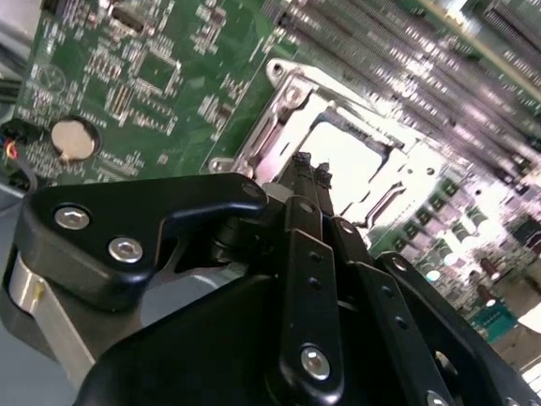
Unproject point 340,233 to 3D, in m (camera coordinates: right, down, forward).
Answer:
(0.022, 0.010, 0.118)

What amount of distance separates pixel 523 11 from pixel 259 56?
11.4cm

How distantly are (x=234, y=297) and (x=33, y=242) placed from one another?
0.130 feet

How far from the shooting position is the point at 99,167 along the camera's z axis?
191 mm

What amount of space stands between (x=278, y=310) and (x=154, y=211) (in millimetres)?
37

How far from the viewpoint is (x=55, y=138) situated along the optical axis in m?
0.178

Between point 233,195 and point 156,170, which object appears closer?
point 233,195

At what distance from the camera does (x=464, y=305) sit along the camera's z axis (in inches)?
9.35

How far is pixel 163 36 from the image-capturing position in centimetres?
16.1

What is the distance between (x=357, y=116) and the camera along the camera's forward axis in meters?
0.174

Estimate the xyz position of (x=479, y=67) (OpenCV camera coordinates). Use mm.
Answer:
(93, -60, 164)

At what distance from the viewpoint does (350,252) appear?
0.109 m

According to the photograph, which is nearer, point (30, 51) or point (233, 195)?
point (233, 195)

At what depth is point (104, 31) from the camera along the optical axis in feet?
0.525

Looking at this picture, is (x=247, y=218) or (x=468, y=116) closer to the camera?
(x=247, y=218)

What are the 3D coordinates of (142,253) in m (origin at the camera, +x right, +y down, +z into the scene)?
(-0.025, 0.010, 0.073)

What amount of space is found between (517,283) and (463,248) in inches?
1.75

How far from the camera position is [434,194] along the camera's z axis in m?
0.198

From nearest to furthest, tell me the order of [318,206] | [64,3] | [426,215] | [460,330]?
1. [460,330]
2. [318,206]
3. [64,3]
4. [426,215]

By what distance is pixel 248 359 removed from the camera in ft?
0.214

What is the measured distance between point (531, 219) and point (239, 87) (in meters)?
0.174

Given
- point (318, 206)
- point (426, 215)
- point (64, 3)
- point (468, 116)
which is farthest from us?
point (426, 215)

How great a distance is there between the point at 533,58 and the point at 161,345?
7.33 inches
